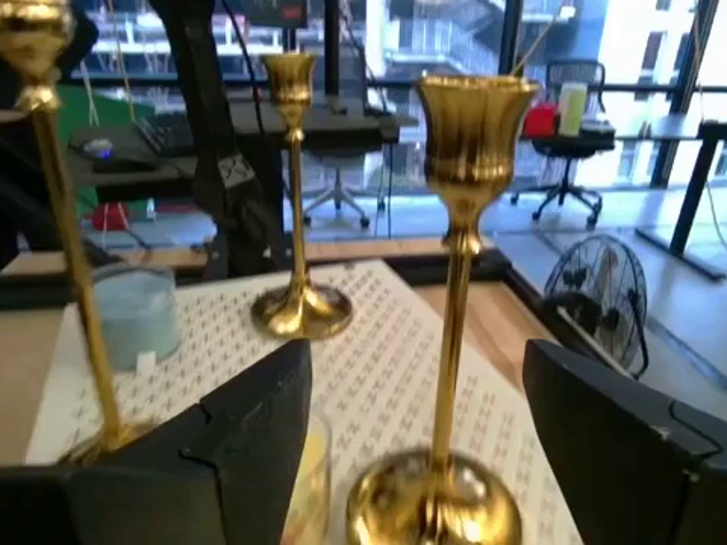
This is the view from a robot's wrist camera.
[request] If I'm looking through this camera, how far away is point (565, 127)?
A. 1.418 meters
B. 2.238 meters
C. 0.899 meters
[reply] B.
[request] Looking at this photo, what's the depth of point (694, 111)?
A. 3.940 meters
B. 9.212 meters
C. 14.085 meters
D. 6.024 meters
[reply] A.
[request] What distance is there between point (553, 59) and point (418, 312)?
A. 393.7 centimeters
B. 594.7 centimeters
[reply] A.
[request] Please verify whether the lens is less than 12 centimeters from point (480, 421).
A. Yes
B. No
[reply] B.
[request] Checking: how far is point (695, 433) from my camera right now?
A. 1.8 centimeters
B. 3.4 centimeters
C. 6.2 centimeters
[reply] C.
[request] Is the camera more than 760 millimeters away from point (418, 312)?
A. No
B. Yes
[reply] A.
